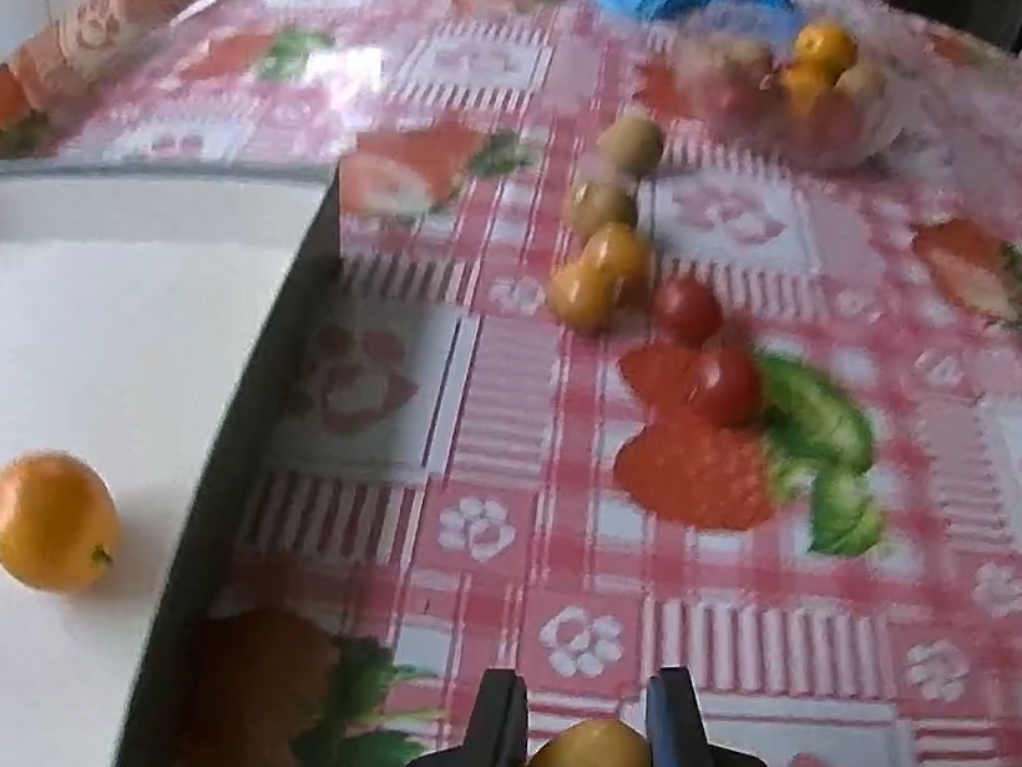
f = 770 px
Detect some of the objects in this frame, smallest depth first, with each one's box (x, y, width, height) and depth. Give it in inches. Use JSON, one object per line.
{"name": "red cherry tomato", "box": [688, 345, 75, 83], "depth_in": 8.7}
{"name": "orange fruit", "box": [546, 259, 72, 74], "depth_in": 9.2}
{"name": "red cherry tomato", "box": [651, 274, 72, 74], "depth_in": 9.5}
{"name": "orange fruit", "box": [581, 222, 72, 66], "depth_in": 9.7}
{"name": "orange fruit", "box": [778, 61, 57, 52], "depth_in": 12.9}
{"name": "orange fruit", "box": [794, 19, 65, 63], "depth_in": 13.2}

